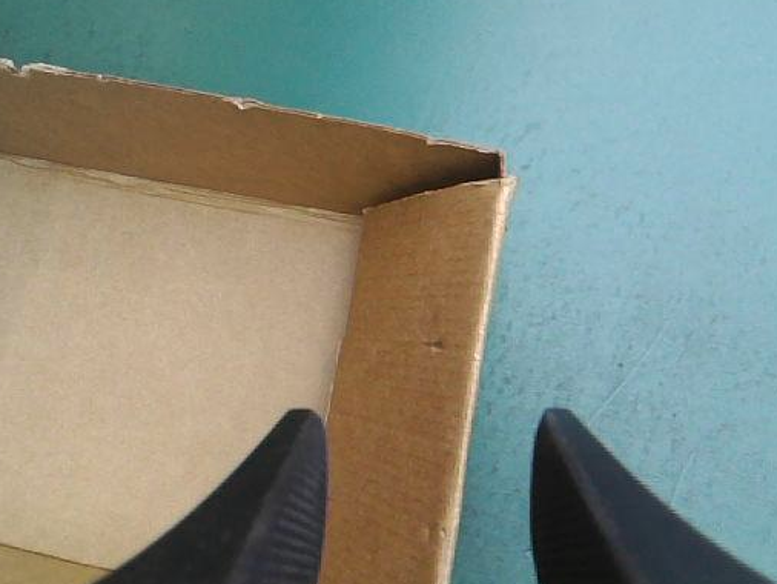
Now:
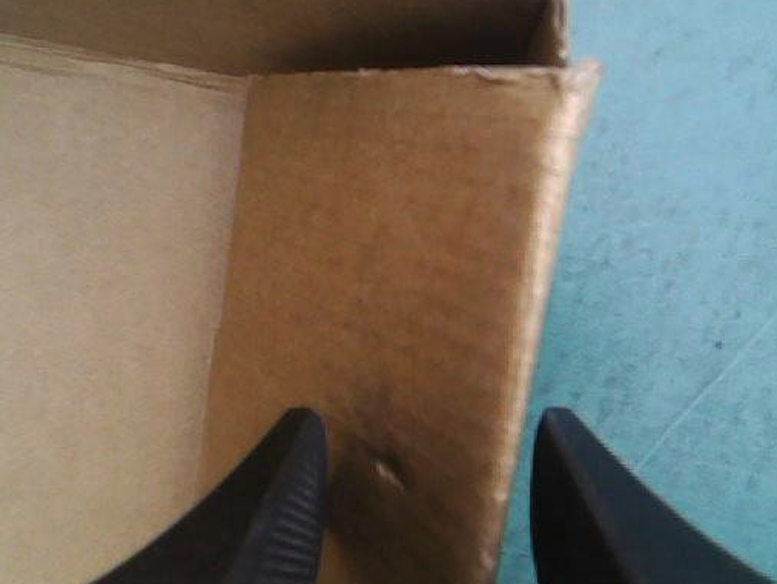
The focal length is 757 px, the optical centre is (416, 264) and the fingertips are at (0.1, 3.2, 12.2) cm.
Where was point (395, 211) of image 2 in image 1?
[427, 262]
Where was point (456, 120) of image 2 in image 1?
[458, 207]
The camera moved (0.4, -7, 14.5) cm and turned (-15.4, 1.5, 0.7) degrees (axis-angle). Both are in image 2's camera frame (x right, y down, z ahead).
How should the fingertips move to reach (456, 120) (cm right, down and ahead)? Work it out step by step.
Match in image 1: (458, 207)
Lens distortion: small
With the camera's turn undone = (458, 207) rotated by (15.4, -1.5, -0.7) degrees = (438, -7)
Disparity in y = -7 - 120 = -127 px
Pixels from centre = -7 - 264 = -271 px
Depth = (focal length · move down - pixels from centre · move ahead) / disparity = (757 · (-7) - (-271) · 14.5) / (-127) = (-5299 - (-3929.5)) / (-127) = -1369.5 / (-127) = 10.8 cm
Right of the camera = (x - centre x) · depth / focal length = (456 - 416) · 10.8 / 757 = 0.6 cm
Down from the camera = (y - centre y) · depth / focal length = (120 - 264) · 10.8 / 757 = -2.1 cm
From the fingertips = (right, down, depth) - fingertips = (0.6, -2.1, 10.8) - (0.1, 3.2, 12.2) = (0.5, -5.3, -1.4) cm
Is that point where the fingertips would close? no
